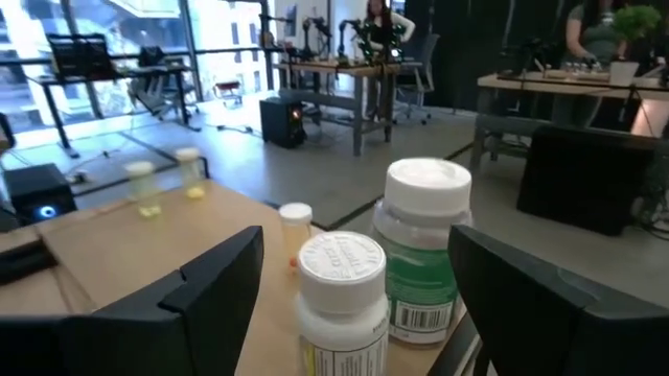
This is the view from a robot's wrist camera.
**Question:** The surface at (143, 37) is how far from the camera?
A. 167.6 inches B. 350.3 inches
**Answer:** A.

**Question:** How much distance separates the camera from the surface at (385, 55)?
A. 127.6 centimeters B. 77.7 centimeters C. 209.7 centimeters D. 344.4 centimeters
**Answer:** D.

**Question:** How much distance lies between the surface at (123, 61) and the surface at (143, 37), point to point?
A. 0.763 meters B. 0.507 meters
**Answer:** B.

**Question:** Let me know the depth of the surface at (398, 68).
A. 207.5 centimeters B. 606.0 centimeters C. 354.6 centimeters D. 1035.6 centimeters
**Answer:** C.

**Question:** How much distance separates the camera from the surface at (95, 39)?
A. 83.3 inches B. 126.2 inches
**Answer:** B.

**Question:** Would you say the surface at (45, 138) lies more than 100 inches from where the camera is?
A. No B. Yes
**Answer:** B.

